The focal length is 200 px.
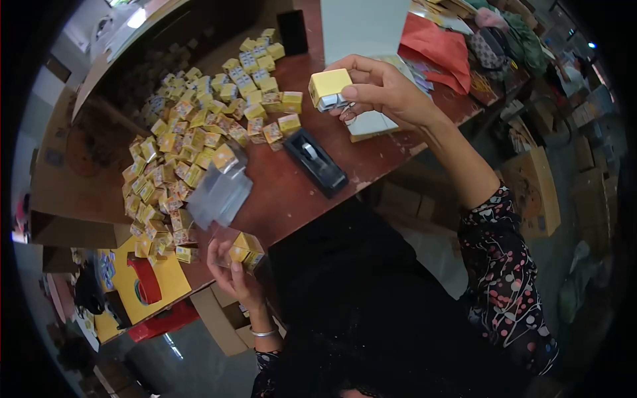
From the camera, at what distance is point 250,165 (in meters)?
0.47

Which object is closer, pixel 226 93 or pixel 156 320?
pixel 226 93

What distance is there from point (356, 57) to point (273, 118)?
32.9 centimetres

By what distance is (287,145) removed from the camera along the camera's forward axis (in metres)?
0.41

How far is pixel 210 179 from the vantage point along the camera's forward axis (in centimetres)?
43.3

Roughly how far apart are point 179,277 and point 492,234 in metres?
0.70

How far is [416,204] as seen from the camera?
40.94 inches

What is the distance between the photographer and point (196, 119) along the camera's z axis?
403 millimetres

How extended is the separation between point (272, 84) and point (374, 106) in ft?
1.10

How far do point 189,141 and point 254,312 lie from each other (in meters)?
0.39

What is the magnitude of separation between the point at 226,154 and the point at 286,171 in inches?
5.64

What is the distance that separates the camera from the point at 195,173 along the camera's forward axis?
0.41 metres

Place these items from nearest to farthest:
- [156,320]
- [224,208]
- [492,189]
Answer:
[492,189] < [224,208] < [156,320]

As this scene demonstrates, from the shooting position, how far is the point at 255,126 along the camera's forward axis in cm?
42.5

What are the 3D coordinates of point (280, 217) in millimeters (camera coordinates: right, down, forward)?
(-93, 35, 447)

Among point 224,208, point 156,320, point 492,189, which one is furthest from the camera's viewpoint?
point 156,320

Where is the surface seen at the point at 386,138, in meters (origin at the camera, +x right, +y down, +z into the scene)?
(0.159, -0.158, 0.472)

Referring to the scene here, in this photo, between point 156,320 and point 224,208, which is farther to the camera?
point 156,320

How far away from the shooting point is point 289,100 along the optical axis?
44.3 centimetres

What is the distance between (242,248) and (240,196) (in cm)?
16.0

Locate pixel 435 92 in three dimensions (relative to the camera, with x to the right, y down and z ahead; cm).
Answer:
(34.5, -33.6, 48.9)

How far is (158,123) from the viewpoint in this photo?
1.315 feet
